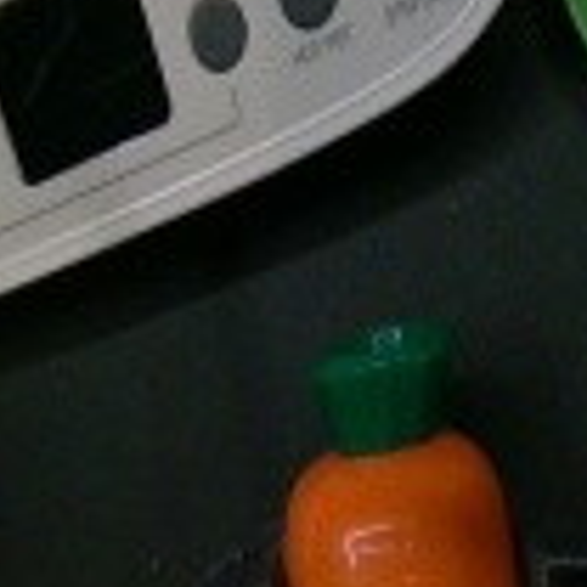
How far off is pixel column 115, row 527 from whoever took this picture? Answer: Close to 159 millimetres.
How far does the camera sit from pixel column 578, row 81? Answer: Looks like 134 millimetres.
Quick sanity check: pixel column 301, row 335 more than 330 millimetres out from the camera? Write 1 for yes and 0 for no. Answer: 0
